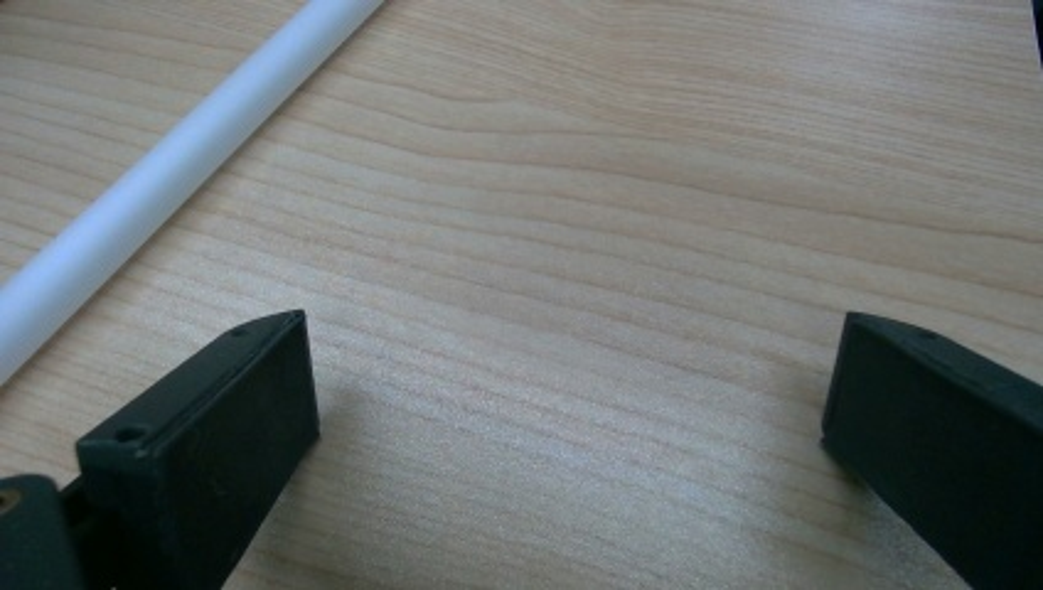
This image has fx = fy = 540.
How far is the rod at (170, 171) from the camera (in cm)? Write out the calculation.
True size ~ 1.2 cm
Opposite edges: (150, 151), (191, 193)
Size in pixels = sqrt((191 - 150)**2 + (193 - 151)**2) = 59 px
Depth = focal length * true size / size in pixels = 540 * 1.2 / 59 = 11.0 cm
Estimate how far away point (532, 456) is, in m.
0.099
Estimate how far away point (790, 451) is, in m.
0.099
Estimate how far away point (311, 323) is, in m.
0.111
